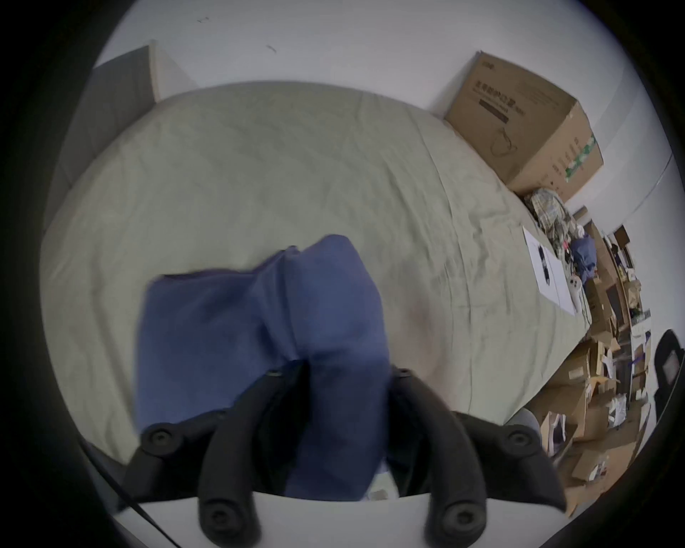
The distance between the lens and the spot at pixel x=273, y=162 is 0.279 meters.
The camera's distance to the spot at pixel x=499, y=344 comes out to 0.221 meters.
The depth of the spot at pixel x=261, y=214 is 0.228 meters.
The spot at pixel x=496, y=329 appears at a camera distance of 0.232 meters.
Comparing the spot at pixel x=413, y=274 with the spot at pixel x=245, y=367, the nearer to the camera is the spot at pixel x=245, y=367.
